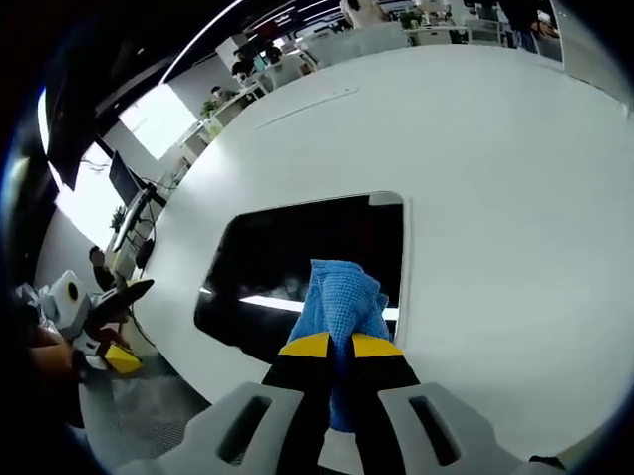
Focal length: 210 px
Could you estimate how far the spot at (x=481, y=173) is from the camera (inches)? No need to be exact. 6 in
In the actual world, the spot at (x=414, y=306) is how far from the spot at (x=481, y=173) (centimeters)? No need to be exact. 14 cm
